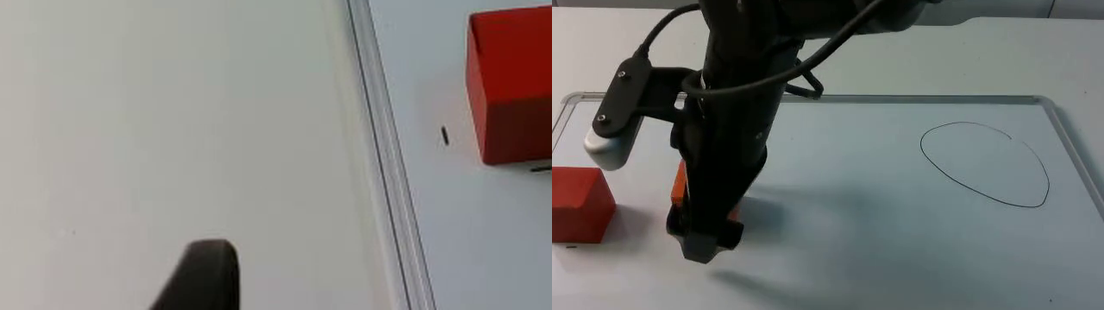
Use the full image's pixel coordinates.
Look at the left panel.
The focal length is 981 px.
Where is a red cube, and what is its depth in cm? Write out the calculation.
Location: (536, 82)
Edges: (530, 9), (544, 157)
Size in the image = √((544 - 530)² + (157 - 9)²) = 149 px
Actual size ≈ 6.7 cm
Depth = focal length × actual size / size in the image = 981 × 6.7 / 149 = 44.1 cm
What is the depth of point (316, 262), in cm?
42.8
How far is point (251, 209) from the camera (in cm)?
44.8
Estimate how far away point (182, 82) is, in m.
0.500
